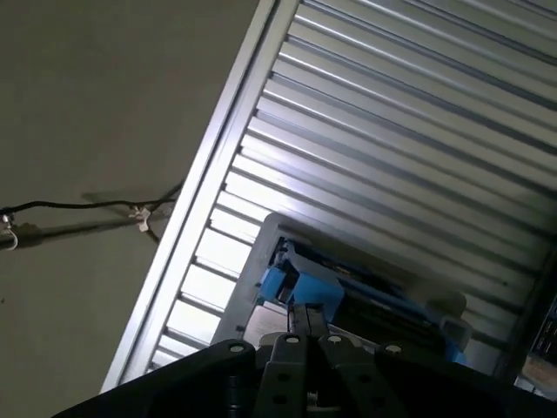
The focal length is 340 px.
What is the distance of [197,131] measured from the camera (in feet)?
3.650

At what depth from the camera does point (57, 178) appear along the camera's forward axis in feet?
3.714

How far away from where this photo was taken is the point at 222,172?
339 millimetres

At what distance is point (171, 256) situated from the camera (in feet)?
1.126

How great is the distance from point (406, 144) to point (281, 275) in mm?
223

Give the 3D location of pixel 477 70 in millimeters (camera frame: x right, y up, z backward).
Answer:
(194, 139, -332)

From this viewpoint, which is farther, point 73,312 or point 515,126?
point 73,312

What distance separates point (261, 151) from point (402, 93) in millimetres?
150

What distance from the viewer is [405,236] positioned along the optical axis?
0.338 m

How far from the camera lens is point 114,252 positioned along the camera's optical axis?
1.140 meters

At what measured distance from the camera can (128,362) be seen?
1.142 feet

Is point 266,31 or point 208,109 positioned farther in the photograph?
point 208,109

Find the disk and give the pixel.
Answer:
(365, 292)

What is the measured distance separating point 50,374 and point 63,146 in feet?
2.566

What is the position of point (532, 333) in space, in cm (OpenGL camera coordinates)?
(24.0, -11.7, -32.1)

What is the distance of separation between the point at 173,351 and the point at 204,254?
105mm

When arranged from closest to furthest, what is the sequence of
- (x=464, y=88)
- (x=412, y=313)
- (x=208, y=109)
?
(x=412, y=313), (x=464, y=88), (x=208, y=109)

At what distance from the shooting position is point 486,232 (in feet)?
1.105

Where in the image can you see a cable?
[88,206]
